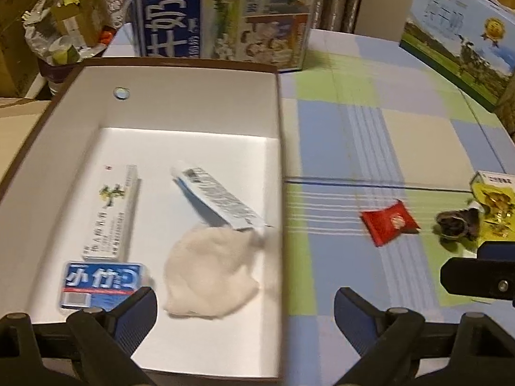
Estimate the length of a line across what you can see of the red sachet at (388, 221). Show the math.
True size ~ 3.7 cm
Edge pixels: (384, 208), (395, 238)
Size in the image = sqrt((395 - 384)**2 + (238 - 208)**2) = 32 px
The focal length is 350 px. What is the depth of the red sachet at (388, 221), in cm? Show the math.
Depth = focal length * true size / size in the image = 350 * 3.7 / 32 = 40.5 cm
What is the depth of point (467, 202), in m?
0.440
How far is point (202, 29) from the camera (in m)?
0.457
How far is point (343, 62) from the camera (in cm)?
63.0
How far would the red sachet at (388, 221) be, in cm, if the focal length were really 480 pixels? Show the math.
Depth = focal length * true size / size in the image = 480 * 3.7 / 32 = 55.5 cm
